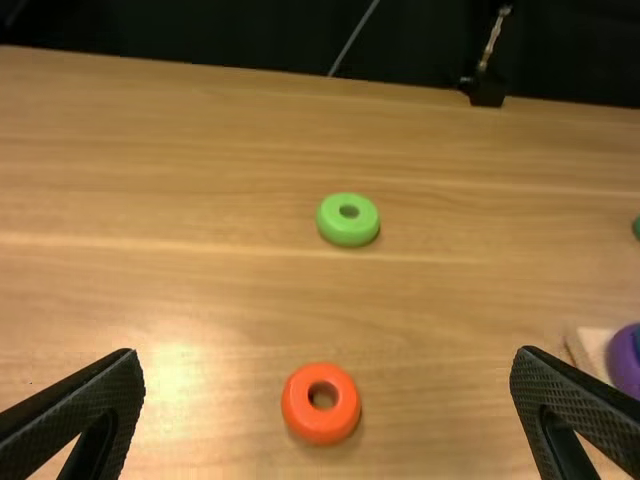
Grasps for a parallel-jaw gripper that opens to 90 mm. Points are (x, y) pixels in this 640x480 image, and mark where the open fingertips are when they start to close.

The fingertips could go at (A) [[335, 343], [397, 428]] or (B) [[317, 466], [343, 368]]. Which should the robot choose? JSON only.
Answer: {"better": "B", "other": "slips"}

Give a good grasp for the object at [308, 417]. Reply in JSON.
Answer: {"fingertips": [[263, 392], [376, 426]]}

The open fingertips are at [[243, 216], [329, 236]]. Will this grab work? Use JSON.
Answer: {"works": false, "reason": "finger_hits_object"}

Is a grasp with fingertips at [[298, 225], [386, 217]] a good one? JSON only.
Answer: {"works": true}

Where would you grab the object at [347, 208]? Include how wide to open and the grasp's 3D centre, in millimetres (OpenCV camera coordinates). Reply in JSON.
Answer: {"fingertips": [[303, 217], [389, 234]], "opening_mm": 74, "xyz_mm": [19, -10, 331]}

